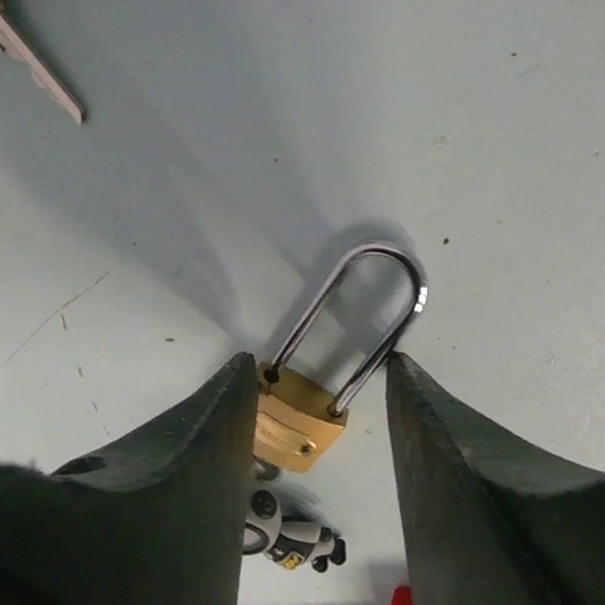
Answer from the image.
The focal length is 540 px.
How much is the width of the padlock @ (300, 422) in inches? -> 1.0
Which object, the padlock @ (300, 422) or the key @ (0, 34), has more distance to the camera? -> padlock
